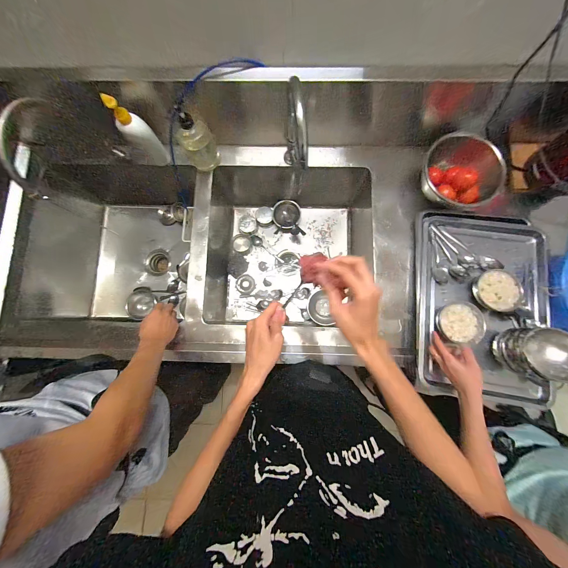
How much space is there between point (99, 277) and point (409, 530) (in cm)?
123.1

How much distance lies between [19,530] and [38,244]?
0.965 meters

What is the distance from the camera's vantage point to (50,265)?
0.931 m

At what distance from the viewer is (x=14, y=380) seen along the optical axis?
2.647 ft

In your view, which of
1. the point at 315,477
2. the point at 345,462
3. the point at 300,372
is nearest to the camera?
the point at 315,477

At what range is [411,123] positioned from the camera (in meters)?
0.743

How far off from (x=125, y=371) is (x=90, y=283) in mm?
853

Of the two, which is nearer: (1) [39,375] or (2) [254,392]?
(2) [254,392]

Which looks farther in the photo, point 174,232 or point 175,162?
point 174,232

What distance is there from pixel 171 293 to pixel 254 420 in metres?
0.746

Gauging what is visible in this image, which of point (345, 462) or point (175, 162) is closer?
point (345, 462)

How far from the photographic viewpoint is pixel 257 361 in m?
0.386

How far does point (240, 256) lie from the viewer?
1.002m

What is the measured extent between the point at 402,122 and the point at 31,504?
109.0 centimetres

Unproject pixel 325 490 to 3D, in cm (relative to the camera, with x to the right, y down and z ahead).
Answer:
(5.2, 25.7, 29.8)

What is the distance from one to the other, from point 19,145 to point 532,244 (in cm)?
160.8

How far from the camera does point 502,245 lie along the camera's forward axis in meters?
0.691

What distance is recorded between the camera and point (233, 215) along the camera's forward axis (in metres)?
1.025

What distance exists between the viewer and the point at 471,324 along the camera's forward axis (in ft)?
2.021

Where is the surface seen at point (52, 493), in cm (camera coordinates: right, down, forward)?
(-26.2, 23.7, 27.2)

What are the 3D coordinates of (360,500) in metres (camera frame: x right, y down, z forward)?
(0.093, 0.264, 0.293)

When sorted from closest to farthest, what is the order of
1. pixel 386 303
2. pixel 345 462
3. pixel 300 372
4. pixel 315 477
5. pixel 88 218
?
1. pixel 315 477
2. pixel 345 462
3. pixel 300 372
4. pixel 386 303
5. pixel 88 218

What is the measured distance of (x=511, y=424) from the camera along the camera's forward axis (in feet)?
2.252
